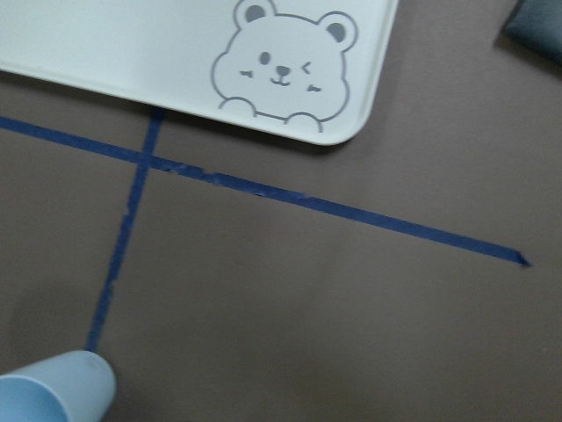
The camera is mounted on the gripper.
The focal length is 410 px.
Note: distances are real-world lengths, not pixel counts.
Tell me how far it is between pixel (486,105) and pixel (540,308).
16.5 centimetres

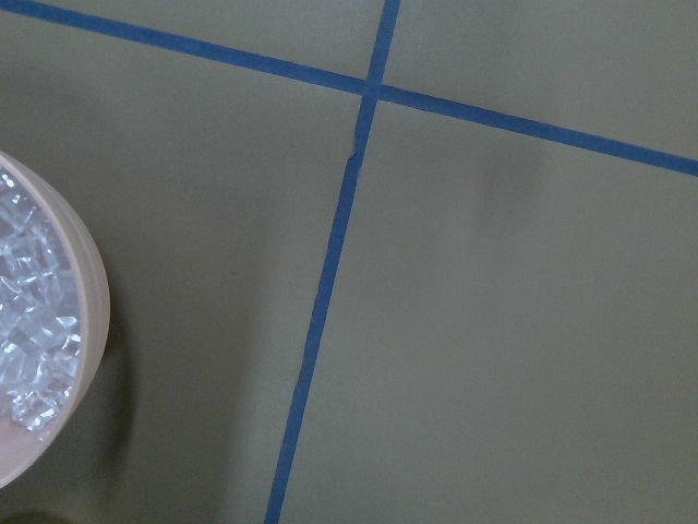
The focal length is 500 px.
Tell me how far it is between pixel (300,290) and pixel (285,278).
1.3 centimetres

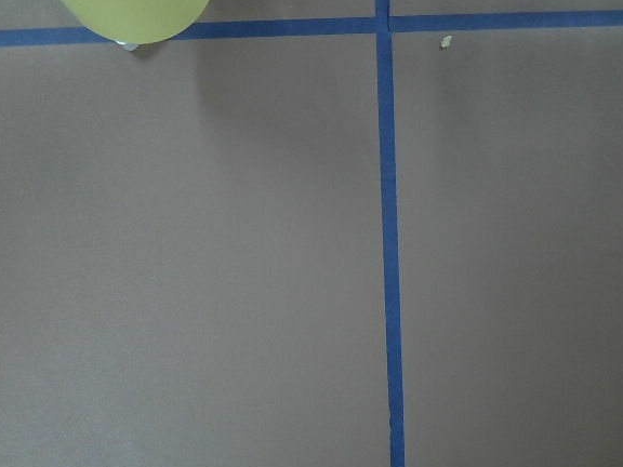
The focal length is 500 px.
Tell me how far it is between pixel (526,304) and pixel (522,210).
6.3 centimetres

